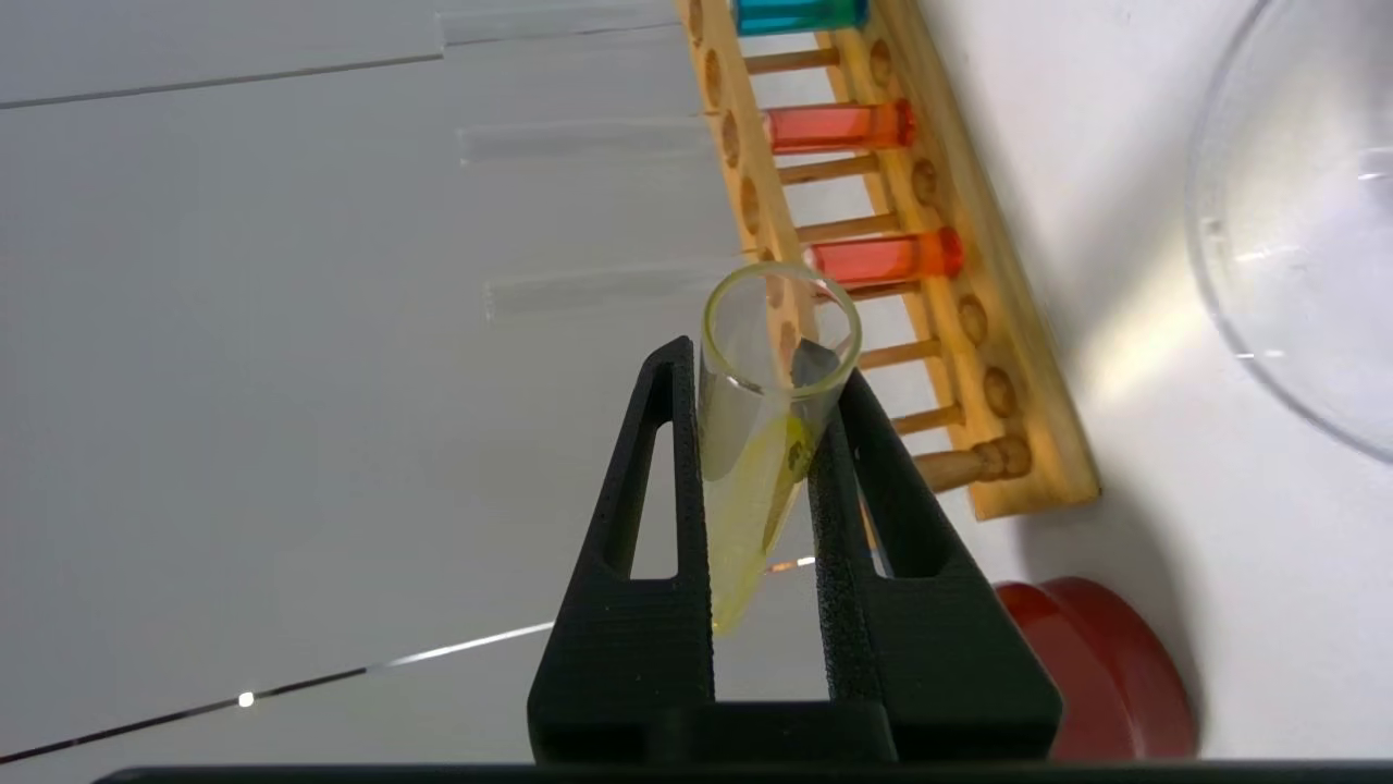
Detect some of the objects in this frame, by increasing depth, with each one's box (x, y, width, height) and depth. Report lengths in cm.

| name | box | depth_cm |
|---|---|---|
| red round object | [996, 577, 201, 184] | 20.9 |
| wooden test tube rack | [674, 0, 426, 519] | 25.4 |

